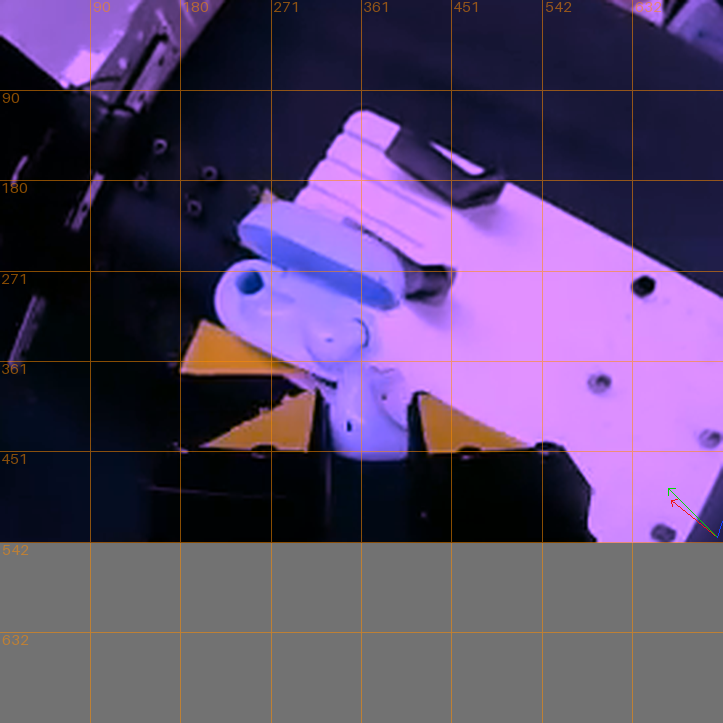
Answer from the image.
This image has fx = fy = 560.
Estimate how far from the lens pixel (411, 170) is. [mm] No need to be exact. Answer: 304 mm
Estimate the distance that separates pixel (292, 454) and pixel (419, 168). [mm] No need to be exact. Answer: 230 mm
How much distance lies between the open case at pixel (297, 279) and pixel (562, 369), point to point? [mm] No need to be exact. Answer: 189 mm
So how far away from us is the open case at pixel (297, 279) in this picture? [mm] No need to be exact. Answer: 160 mm
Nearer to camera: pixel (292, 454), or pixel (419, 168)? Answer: Pixel (292, 454)
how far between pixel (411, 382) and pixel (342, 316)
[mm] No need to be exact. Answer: 151 mm
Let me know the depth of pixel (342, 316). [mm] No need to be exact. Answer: 157 mm
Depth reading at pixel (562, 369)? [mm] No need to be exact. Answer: 289 mm
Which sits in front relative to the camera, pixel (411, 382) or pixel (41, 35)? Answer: Pixel (411, 382)
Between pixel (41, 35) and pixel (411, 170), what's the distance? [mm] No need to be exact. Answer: 346 mm
